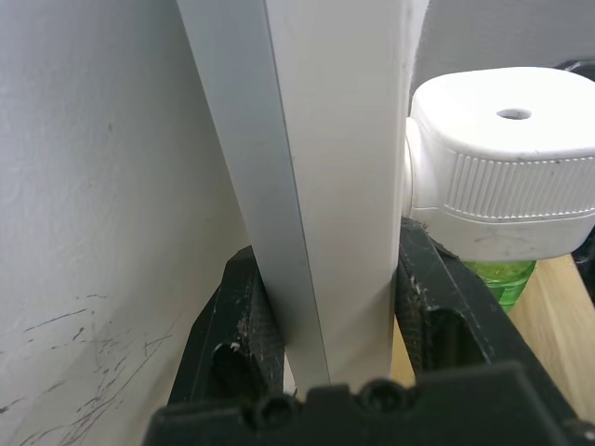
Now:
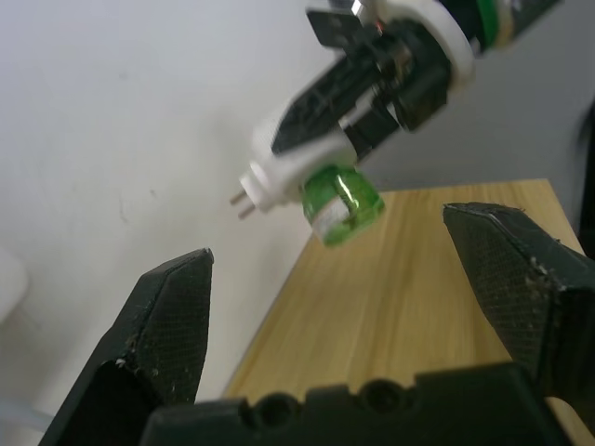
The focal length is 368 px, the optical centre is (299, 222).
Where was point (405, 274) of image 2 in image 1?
hidden
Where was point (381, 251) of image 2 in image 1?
hidden
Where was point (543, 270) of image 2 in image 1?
on the gripper
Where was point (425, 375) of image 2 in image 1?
on the gripper
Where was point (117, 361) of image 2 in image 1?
on the gripper
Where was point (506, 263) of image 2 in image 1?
on the gripper
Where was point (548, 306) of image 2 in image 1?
on the gripper
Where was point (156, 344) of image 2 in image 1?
on the gripper
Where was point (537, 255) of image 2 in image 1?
on the gripper
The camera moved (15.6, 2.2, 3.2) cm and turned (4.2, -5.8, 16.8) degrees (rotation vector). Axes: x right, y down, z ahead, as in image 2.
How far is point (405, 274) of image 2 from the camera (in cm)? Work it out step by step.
In image 1: hidden, so can't triangulate
Depth by eye ≈ 39.1 cm
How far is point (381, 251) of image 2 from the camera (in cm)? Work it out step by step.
In image 1: hidden, so can't triangulate
Depth by eye ≈ 43.7 cm
